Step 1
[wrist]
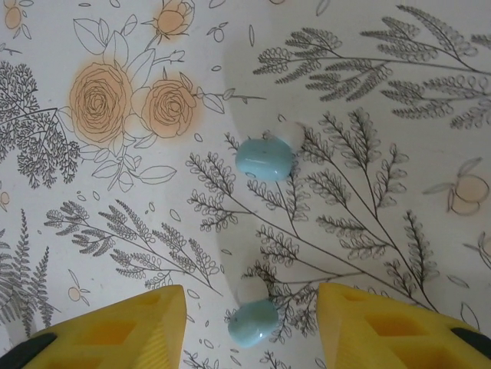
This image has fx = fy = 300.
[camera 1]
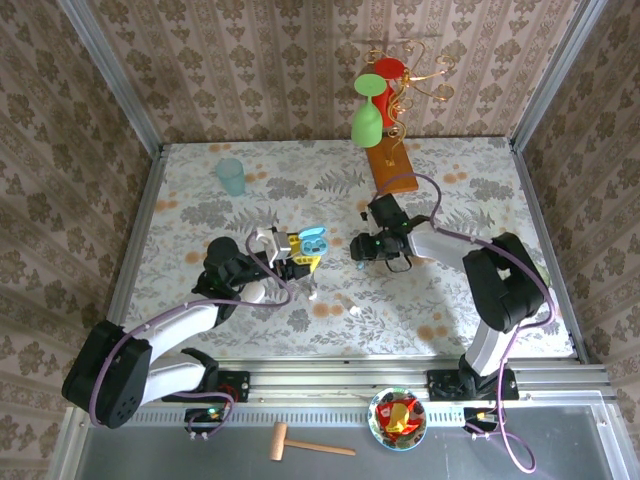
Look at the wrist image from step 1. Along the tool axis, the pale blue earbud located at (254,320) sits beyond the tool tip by 1.1 cm.
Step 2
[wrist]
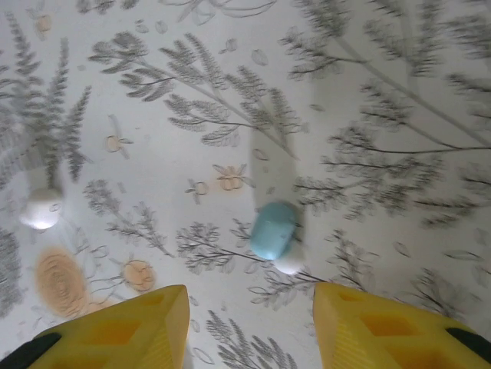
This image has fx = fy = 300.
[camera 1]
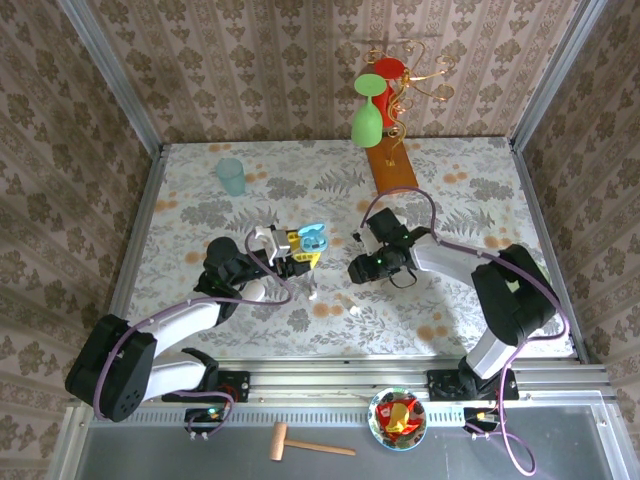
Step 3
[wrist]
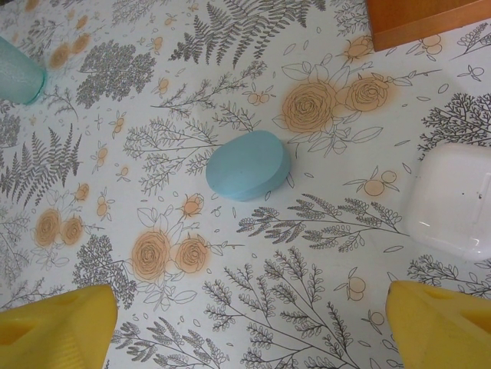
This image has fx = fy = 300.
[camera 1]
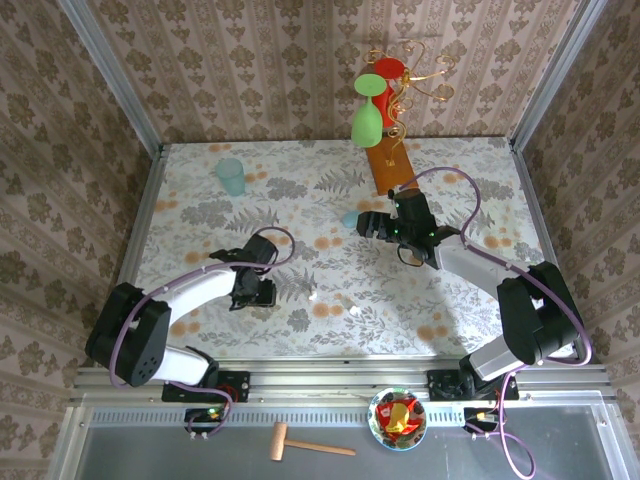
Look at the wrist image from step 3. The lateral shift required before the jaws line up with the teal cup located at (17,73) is 27.9 cm to the left.
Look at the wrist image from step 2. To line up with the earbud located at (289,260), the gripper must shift right.
